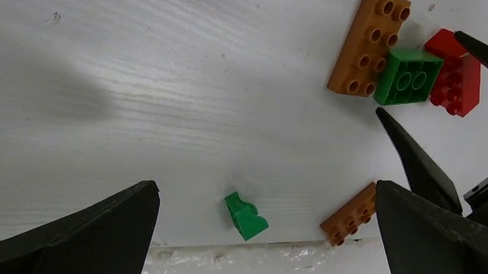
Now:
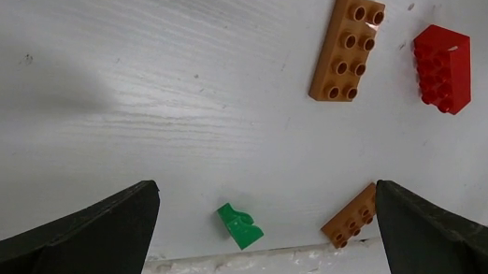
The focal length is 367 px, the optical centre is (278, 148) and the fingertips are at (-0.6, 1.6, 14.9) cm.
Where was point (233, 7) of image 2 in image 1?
out of view
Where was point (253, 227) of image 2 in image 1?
[259, 218]
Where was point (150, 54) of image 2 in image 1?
[181, 26]
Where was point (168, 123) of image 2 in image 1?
[189, 103]
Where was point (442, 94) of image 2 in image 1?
[451, 97]
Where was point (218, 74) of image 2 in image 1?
[244, 55]
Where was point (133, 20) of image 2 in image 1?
out of view
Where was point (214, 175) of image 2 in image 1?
[226, 162]
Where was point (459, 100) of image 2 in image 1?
[468, 103]
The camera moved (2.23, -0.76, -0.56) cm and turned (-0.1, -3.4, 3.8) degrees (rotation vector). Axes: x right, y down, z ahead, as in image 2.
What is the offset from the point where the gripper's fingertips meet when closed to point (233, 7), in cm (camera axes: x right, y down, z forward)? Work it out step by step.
Same point in image 1: out of view, so can't triangulate
Estimated depth ≈ 17.8 cm
Right of the camera = (x - centre x) × depth / focal length = (233 - 278) × 17.8 / 367 = -2.2 cm
Down from the camera = (y - centre y) × depth / focal length = (7 - 148) × 17.8 / 367 = -6.8 cm
Offset = (right, down, depth) - fingertips = (-2.2, -6.8, 17.8) - (-0.6, 1.6, 14.9) = (-1.6, -8.4, 2.9) cm
Would closing now pinch that exact spot? no
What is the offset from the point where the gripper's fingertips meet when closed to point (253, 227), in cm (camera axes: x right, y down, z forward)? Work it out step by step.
Same point in image 1: (259, 218)
Lens distortion: small
Corrected for the turn = (259, 218) rotated by (0.1, 3.4, -3.8) degrees = (285, 218)
Disparity in x = 285 - 253 = 32 px
Pixels from centre = 285 - 278 = 7 px
Depth = (focal length × move right - pixels from centre × move ahead) / disparity = (367 × 2.23 - 7 × (-0.56)) / 32 = (818.41 - (-3.92)) / 32 = 822.33 / 32 = 25.7 cm
Right of the camera = (x - centre x) × depth / focal length = (253 - 278) × 25.7 / 367 = -1.8 cm
Down from the camera = (y - centre y) × depth / focal length = (227 - 148) × 25.7 / 367 = 5.5 cm
Offset = (right, down, depth) - fingertips = (-1.8, 5.5, 25.7) - (-0.6, 1.6, 14.9) = (-1.2, 3.9, 10.8) cm
Would closing now pinch that exact spot? no
